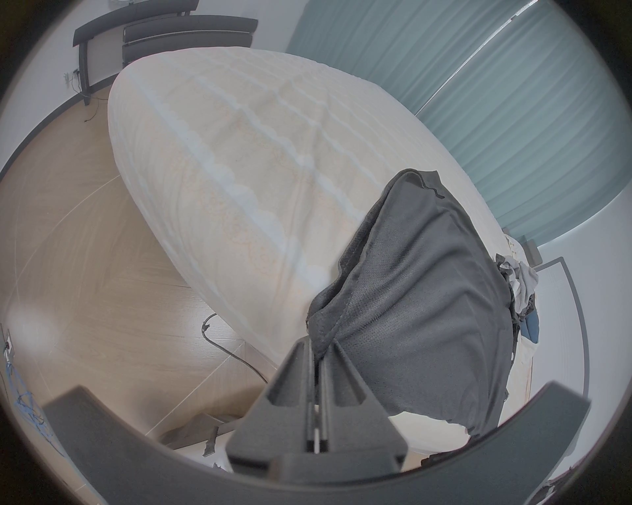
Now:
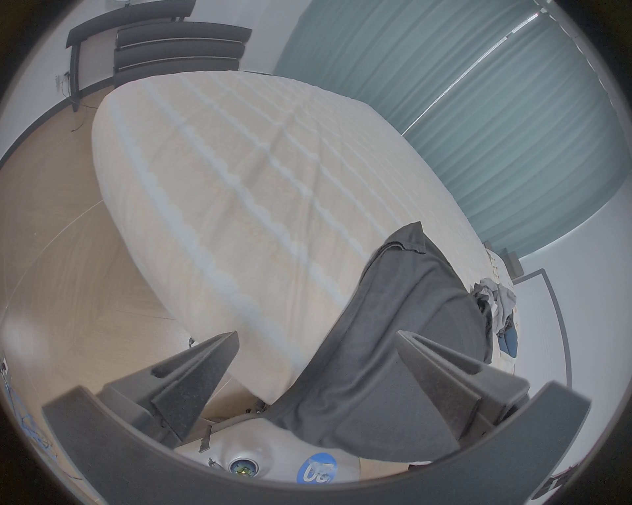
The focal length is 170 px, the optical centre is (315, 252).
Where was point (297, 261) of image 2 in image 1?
[303, 168]
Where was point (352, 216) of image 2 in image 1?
[362, 150]
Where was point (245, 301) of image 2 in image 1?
[240, 192]
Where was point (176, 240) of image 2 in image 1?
[180, 143]
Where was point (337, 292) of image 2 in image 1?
[349, 204]
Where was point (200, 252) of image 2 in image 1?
[201, 150]
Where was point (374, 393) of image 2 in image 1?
[400, 332]
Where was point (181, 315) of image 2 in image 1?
[169, 212]
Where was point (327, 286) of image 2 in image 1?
[336, 196]
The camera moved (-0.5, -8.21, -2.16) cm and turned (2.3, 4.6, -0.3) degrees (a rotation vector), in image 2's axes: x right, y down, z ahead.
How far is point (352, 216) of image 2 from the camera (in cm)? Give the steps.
Same point in image 1: (362, 150)
Lens distortion: too large to triangulate
Depth ≈ 24.8 cm
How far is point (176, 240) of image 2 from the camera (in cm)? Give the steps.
Same point in image 1: (180, 143)
Lens distortion: too large to triangulate
Depth ≈ 12.4 cm
